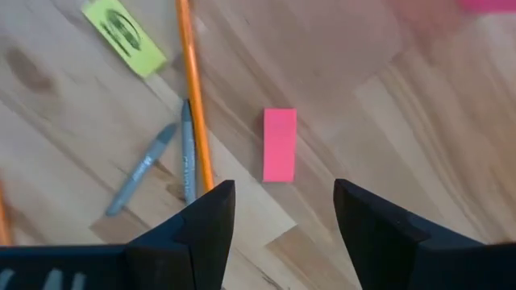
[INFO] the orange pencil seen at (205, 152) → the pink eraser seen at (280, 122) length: 5.5 cm.
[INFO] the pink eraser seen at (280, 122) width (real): 2.1 cm.
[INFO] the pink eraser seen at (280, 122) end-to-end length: 5.0 cm.
